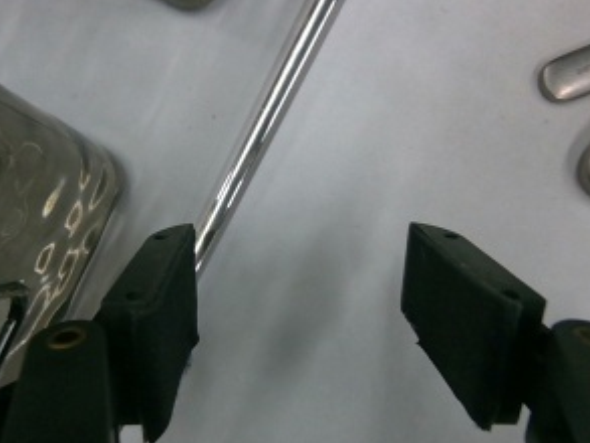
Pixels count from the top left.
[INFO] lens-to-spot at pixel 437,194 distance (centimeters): 13.0
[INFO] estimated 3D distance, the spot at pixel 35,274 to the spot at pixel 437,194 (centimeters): 10.6
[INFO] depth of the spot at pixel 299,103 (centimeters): 12.8
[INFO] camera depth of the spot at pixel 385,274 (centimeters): 12.8
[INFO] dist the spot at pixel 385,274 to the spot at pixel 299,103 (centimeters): 5.6
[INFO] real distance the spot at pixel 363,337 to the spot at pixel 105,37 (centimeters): 11.5
